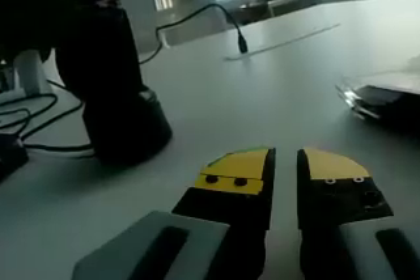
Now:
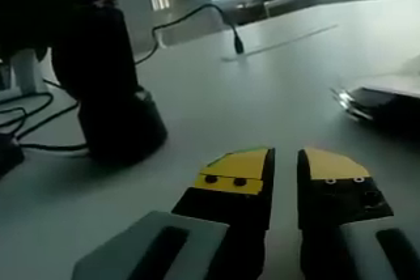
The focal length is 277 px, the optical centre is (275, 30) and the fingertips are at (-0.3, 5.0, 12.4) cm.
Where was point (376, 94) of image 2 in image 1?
[383, 92]
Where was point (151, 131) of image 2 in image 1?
[155, 131]
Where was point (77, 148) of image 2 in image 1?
[82, 148]
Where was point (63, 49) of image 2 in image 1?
[66, 49]
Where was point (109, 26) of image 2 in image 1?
[112, 27]
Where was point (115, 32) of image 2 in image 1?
[119, 32]
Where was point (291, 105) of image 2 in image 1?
[295, 104]
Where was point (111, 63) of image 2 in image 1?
[115, 63]
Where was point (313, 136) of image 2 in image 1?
[317, 136]
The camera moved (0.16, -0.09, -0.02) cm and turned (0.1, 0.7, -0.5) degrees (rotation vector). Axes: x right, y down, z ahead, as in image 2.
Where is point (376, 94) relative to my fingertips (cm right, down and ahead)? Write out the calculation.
In image 1: (383, 92)
Lens distortion: too large to triangulate
Depth ~ 20.1 cm
Right of the camera ~ 7.8 cm
Down from the camera ~ 5.0 cm
Offset = (right, down, depth) - fingertips = (7.8, 5.0, 20.1) - (-0.3, 5.0, 12.4) = (8.1, 0.0, 7.7) cm
Between the fingers? no
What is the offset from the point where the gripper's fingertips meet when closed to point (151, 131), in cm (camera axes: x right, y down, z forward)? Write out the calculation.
In image 1: (155, 131)
Lens distortion: too large to triangulate
Depth ~ 22.8 cm
Right of the camera ~ -11.7 cm
Down from the camera ~ 9.5 cm
Offset = (right, down, depth) - fingertips = (-11.7, 9.5, 22.8) - (-0.3, 5.0, 12.4) = (-11.4, 4.5, 10.4) cm
Between the fingers? no
